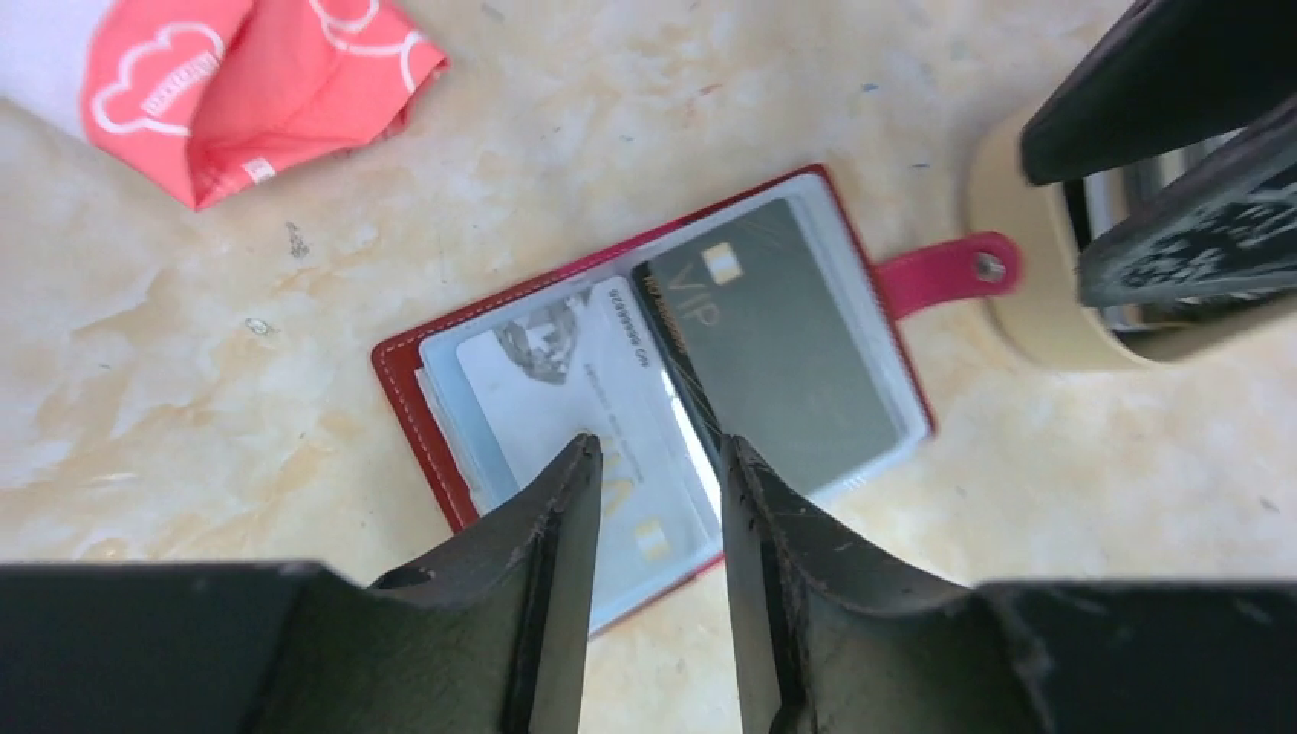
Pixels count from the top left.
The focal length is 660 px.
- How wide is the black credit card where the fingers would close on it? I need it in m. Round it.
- It's about 0.06 m across.
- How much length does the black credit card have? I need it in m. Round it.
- It comes to about 0.08 m.
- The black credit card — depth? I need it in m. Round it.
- 0.20 m.
